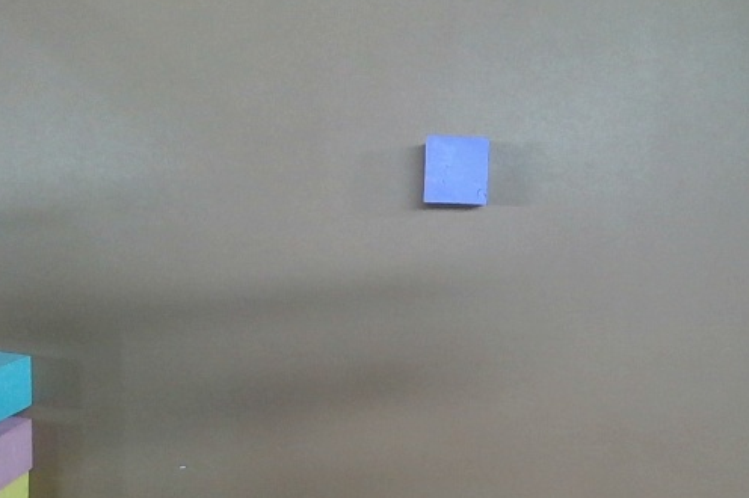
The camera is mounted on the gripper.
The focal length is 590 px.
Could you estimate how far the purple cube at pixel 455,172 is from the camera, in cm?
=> I'd say 55.0 cm.
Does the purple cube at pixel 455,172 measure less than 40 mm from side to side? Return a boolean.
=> False
